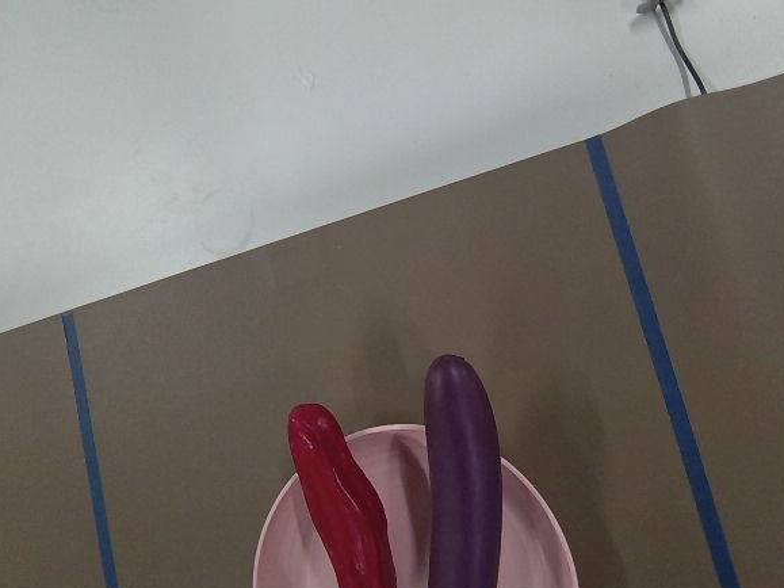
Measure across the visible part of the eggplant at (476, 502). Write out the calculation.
True size: about 3.8 cm
Edge pixels: (432, 502), (501, 502)
Size in pixels = 501 - 432 = 69 px
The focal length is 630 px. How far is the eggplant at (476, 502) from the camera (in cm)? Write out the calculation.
Distance from the camera = focal length * true size / size in pixels = 630 * 3.8 / 69 = 34.7 cm
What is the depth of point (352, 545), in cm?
36.0
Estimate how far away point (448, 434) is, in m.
0.33
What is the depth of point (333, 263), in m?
0.43
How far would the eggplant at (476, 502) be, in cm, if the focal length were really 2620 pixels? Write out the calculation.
Distance from the camera = focal length * true size / size in pixels = 2620 * 3.8 / 69 = 144.3 cm
